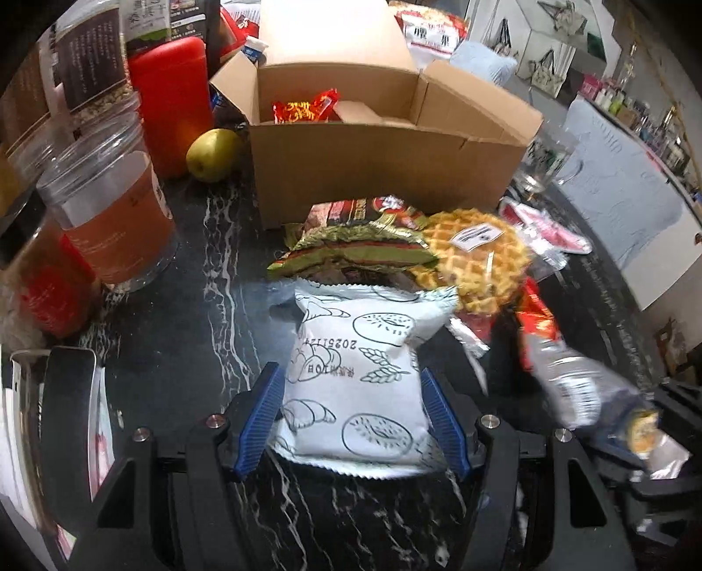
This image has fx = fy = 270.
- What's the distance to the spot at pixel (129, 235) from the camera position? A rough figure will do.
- That's 13 cm.
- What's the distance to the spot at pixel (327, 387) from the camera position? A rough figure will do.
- That's 10 cm.
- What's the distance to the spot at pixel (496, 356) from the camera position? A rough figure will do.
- That's 16 cm.
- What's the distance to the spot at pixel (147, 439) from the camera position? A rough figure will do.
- That's 6 cm.
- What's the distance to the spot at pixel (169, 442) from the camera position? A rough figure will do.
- That's 6 cm.
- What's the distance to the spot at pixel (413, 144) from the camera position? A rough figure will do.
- That's 16 cm.
